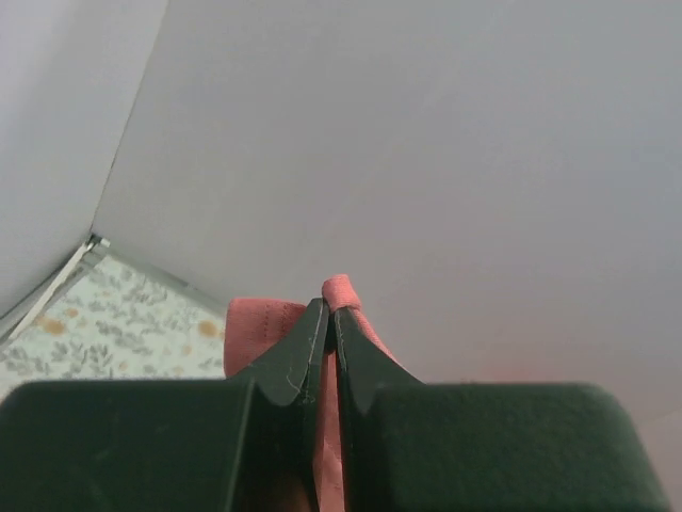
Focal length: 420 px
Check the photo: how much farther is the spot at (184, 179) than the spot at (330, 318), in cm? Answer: 60.5
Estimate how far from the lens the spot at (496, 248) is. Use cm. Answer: 71.2
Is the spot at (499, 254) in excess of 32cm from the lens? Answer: Yes
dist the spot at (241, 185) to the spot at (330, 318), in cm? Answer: 63.6
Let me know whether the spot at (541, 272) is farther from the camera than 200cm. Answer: No
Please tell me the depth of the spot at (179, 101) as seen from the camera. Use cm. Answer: 66.7
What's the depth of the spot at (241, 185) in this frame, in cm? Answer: 72.6
